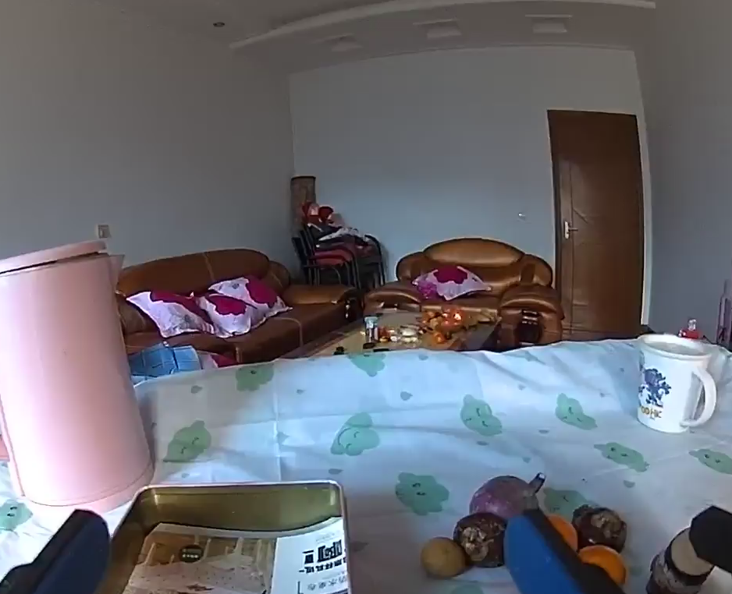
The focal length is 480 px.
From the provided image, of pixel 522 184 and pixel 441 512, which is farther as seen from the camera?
pixel 522 184

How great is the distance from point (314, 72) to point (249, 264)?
2452 millimetres

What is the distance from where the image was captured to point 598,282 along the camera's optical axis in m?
4.143

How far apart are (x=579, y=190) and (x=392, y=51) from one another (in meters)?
2.213

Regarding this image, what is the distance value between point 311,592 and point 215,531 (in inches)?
3.93

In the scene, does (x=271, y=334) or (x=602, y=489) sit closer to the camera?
(x=602, y=489)

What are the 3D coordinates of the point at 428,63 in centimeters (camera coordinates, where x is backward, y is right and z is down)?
(-435.8, 67.6, -235.3)

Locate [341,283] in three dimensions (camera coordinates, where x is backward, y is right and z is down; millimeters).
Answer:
(-4300, -219, -123)

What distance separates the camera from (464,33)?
3881 millimetres

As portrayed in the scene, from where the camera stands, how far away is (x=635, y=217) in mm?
3950

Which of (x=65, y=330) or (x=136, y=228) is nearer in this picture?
(x=65, y=330)

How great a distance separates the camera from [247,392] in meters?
0.506

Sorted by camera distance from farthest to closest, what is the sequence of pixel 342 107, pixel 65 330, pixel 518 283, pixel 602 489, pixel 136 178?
pixel 342 107 > pixel 518 283 > pixel 136 178 > pixel 602 489 > pixel 65 330

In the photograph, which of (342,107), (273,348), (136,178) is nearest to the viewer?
(273,348)

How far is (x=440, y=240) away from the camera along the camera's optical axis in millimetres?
4535

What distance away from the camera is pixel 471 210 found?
441.6cm

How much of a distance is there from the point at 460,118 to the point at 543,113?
0.802 metres

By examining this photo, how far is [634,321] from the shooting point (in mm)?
4061

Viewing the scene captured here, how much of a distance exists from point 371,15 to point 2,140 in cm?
293.2

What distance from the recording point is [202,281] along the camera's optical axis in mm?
3115

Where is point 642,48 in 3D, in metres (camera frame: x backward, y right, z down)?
(-3.412, 2.569, -2.372)

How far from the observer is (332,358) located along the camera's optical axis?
0.556 meters

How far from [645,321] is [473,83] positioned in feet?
9.042
